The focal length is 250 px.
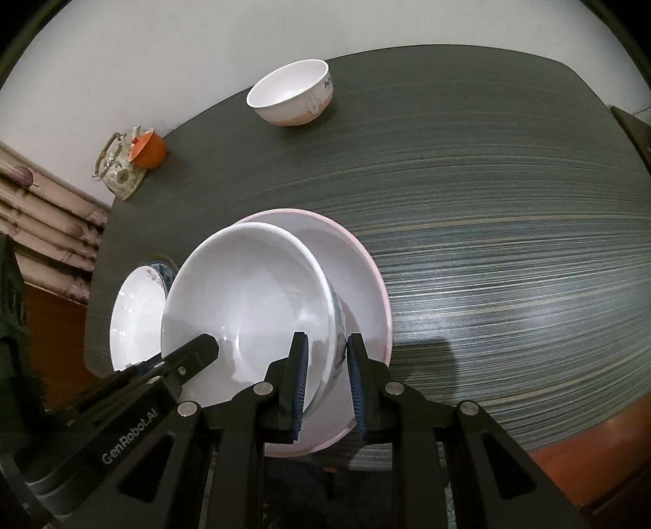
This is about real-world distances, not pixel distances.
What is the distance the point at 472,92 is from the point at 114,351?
600 millimetres

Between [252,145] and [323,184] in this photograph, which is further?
[252,145]

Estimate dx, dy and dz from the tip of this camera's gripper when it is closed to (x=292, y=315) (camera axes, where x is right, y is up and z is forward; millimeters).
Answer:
(-22, 12, 32)

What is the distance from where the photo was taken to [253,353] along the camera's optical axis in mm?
164

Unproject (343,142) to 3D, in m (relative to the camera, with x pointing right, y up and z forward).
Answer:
(0.021, 0.150, 0.253)

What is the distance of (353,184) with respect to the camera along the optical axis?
9.15 inches

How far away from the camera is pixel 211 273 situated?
150 millimetres

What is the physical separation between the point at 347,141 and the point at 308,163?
0.051m

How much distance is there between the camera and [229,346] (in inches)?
6.46

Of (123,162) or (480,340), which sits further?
(123,162)

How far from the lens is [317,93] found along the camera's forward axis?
0.231 metres

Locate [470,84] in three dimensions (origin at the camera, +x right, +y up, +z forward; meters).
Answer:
(0.197, 0.261, 0.222)

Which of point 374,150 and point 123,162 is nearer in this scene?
point 374,150

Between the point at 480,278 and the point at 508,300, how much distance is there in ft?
0.099

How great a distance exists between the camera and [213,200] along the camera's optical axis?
29.9 cm

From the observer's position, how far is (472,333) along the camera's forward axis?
163 millimetres

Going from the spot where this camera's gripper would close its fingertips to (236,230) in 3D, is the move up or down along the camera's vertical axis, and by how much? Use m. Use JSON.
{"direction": "up", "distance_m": 0.062}

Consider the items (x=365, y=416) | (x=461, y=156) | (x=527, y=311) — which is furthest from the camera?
(x=461, y=156)

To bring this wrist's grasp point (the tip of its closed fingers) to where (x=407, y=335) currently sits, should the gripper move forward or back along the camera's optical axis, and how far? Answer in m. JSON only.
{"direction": "forward", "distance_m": 0.050}

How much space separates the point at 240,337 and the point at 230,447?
12.1 centimetres

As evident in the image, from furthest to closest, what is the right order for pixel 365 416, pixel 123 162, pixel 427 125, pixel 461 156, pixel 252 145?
pixel 123 162 → pixel 252 145 → pixel 427 125 → pixel 461 156 → pixel 365 416

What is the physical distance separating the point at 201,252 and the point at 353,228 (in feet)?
0.433

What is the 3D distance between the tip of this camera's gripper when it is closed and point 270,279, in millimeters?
58

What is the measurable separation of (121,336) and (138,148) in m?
0.366

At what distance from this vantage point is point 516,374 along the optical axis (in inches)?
5.59

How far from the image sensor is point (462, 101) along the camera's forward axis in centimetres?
21.8

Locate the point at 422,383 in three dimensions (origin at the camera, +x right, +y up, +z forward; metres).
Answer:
(0.073, -0.079, 0.166)
